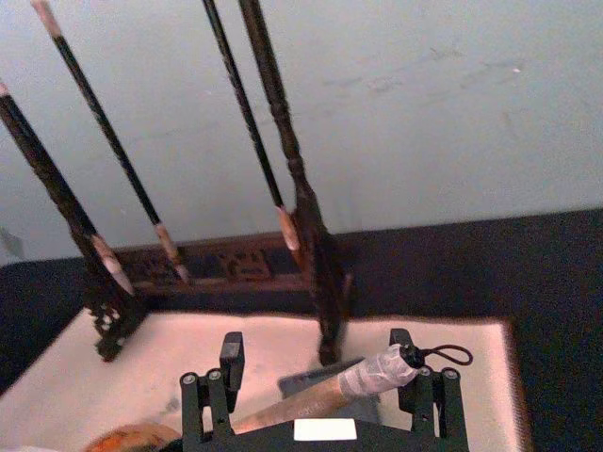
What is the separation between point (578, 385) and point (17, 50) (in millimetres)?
696

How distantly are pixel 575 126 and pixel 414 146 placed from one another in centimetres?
14.7

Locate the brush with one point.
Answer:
(311, 399)

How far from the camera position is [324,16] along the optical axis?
36.0cm

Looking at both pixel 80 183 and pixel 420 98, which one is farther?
pixel 80 183

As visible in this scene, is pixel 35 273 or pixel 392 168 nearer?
pixel 392 168

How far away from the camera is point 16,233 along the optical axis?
28.75 inches

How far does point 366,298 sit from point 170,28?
14.36 inches

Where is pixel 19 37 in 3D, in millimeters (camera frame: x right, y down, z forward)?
(-361, -244, 475)

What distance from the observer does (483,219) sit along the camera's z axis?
415 mm

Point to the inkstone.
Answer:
(317,380)

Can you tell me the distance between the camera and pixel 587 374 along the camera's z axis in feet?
0.805

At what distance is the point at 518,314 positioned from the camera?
0.299m

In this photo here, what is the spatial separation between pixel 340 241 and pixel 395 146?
0.449 ft

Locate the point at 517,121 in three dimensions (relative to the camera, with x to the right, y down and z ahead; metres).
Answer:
(0.214, -0.103, 0.360)

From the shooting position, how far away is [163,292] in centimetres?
39.1

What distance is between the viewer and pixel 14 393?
1.321 feet

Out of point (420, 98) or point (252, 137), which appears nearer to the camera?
point (252, 137)

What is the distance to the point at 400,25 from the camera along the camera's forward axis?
345 mm
